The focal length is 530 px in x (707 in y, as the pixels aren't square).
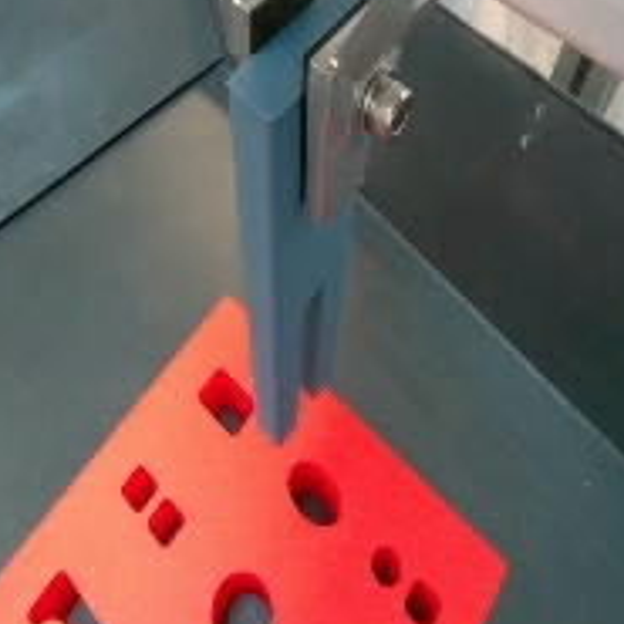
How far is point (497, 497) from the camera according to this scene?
395 millimetres

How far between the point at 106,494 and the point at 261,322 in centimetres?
21.3

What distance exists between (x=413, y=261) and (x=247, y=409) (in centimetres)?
18.9

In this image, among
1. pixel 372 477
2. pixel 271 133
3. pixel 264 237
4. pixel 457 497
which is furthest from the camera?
pixel 457 497

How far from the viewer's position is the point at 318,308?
19.5cm

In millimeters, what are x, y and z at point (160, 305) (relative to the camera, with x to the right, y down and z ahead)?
(-131, -4, 445)

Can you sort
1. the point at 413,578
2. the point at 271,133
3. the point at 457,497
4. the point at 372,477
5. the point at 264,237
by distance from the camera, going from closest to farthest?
1. the point at 271,133
2. the point at 264,237
3. the point at 413,578
4. the point at 372,477
5. the point at 457,497

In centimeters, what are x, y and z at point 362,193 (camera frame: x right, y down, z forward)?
(4.8, -8.5, 50.3)

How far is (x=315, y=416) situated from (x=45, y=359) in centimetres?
23.0

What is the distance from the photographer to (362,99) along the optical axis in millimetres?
114

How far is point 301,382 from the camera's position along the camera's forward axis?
9.29 inches

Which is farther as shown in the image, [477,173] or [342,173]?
[477,173]

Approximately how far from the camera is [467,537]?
333 mm

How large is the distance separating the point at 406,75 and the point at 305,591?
30.1 centimetres

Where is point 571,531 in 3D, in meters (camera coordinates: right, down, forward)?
(0.182, 0.115, 0.388)

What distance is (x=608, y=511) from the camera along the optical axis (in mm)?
396

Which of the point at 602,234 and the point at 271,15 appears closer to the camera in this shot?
the point at 271,15

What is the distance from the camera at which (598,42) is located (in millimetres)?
67

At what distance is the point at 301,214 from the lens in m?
0.145

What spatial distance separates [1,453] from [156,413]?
0.450 ft

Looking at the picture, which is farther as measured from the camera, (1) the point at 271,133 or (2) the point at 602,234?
(2) the point at 602,234

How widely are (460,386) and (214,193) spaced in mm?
256

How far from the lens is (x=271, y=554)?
322mm
